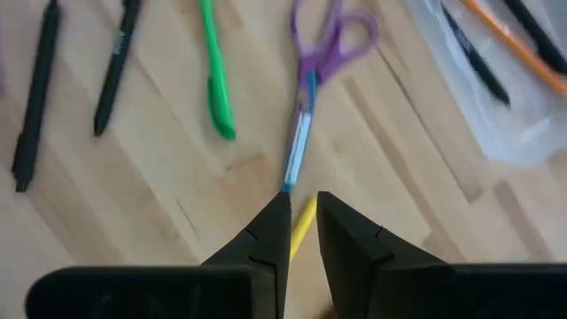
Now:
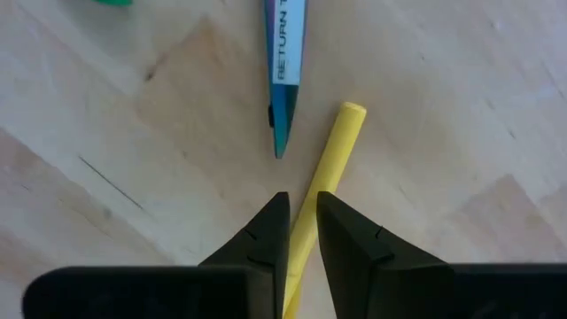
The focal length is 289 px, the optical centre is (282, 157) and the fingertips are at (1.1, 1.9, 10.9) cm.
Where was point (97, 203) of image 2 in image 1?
[173, 228]
